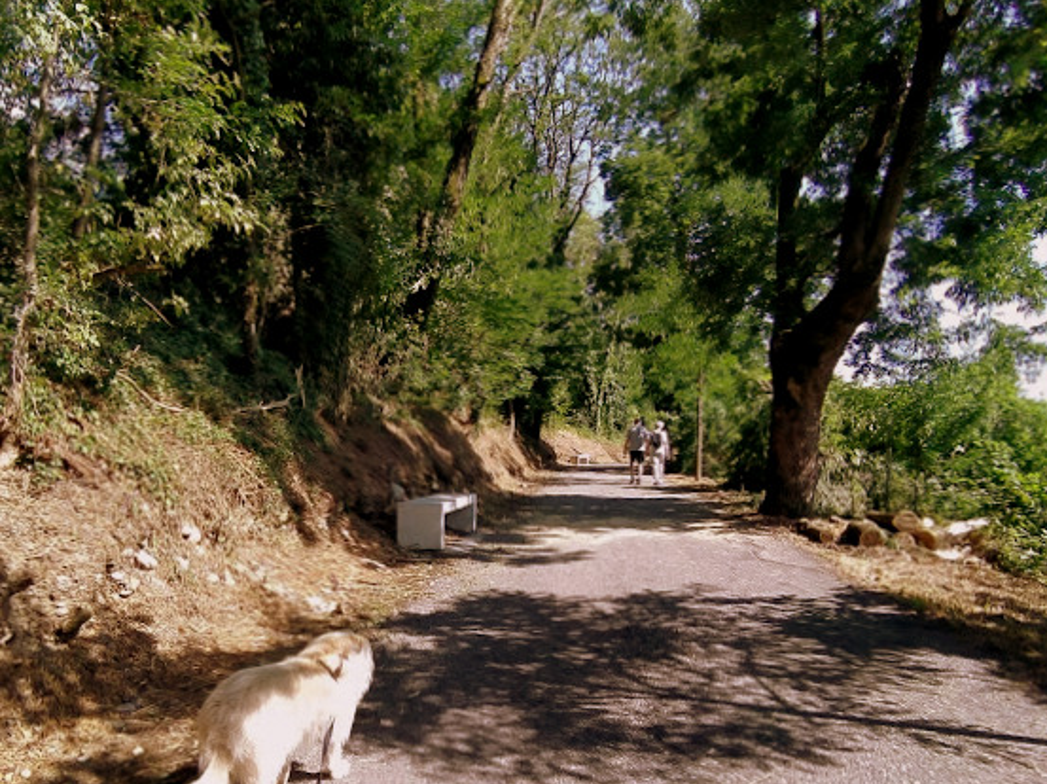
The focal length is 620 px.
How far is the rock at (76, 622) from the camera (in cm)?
362.5
